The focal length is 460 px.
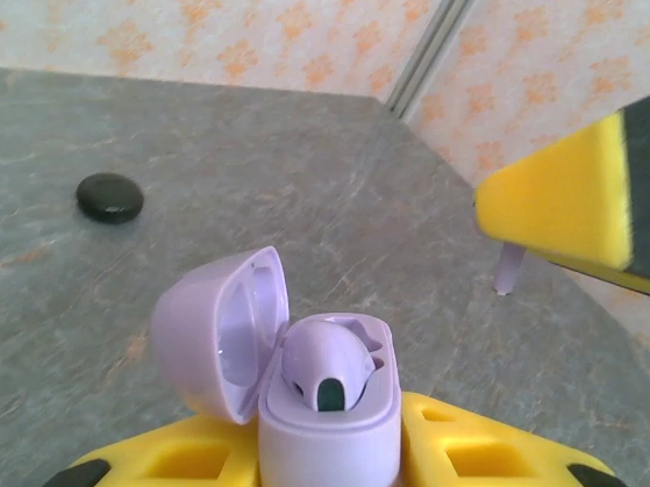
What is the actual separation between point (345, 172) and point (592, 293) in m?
0.405

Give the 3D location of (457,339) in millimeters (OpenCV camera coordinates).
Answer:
(126, 92, 432)

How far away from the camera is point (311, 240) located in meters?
0.449

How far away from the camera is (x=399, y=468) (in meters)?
0.067

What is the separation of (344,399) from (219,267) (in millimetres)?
29

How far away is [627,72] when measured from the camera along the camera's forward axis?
58.9 cm

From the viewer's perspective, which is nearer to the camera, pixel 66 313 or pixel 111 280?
pixel 66 313

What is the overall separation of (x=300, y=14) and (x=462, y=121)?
327mm

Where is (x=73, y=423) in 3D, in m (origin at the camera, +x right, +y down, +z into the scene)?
(-0.138, 0.099, 0.250)

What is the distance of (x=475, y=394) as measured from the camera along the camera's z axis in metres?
0.389

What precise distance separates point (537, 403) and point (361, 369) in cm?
41.5

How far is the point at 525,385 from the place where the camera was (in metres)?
0.424

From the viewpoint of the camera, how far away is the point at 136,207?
0.368 meters

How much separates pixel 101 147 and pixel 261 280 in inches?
15.83

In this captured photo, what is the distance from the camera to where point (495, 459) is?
71 millimetres

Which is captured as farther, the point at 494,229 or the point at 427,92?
the point at 427,92

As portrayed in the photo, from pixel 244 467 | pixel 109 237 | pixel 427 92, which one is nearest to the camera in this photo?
pixel 244 467

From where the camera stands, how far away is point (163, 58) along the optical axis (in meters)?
0.547

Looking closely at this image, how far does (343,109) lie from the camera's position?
28.30 inches

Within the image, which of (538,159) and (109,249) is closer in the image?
(538,159)

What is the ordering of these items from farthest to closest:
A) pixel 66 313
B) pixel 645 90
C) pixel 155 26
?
1. pixel 645 90
2. pixel 155 26
3. pixel 66 313

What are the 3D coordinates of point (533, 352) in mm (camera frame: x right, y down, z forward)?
(214, 112, 465)

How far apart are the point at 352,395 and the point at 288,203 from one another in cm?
42.4
